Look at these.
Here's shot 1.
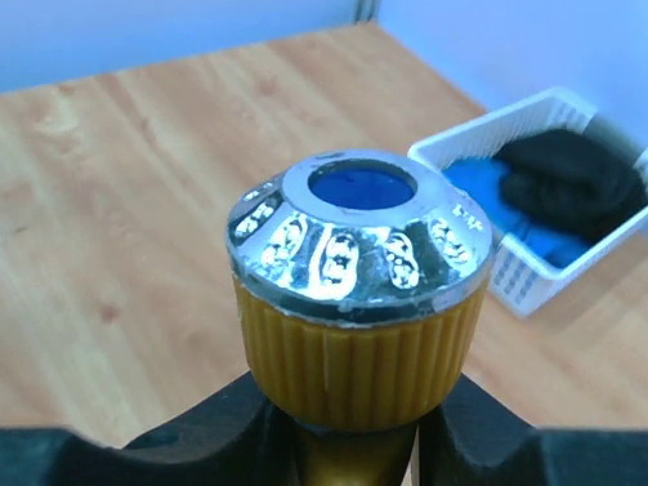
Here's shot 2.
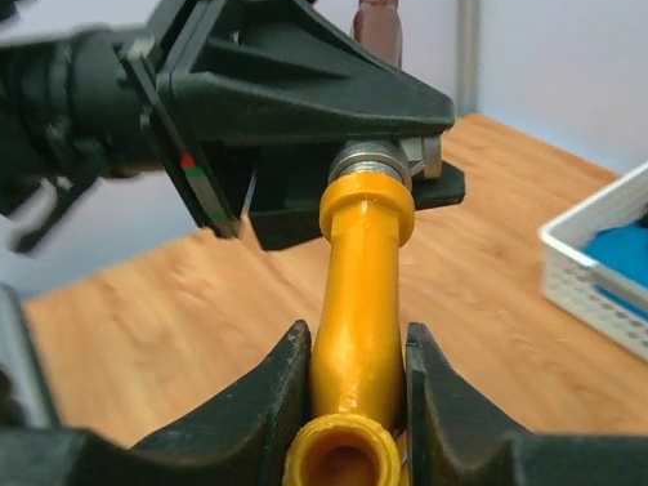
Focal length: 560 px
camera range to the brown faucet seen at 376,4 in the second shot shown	24 cm.
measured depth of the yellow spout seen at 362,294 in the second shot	13 cm.
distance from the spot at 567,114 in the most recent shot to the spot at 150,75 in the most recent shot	74 cm.
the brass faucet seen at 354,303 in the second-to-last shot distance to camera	7 cm.
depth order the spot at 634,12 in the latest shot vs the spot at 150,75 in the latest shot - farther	The spot at 634,12 in the latest shot.
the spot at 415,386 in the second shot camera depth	10 cm.
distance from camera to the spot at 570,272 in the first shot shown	49 cm.
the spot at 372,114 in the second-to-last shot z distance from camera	77 cm.
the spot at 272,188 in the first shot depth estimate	8 cm.
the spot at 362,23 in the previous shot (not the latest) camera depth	94 cm.
